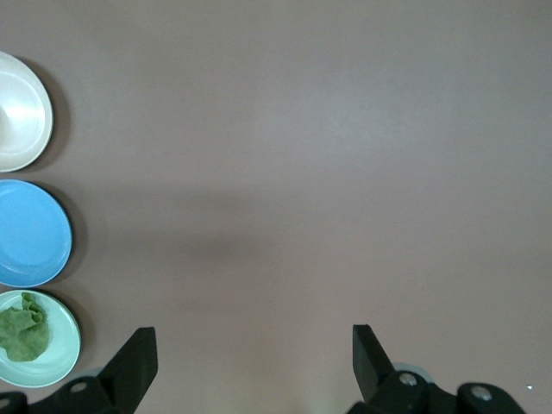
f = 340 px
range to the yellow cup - can't see any yellow cup
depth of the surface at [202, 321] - 25 inches
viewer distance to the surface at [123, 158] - 23 inches
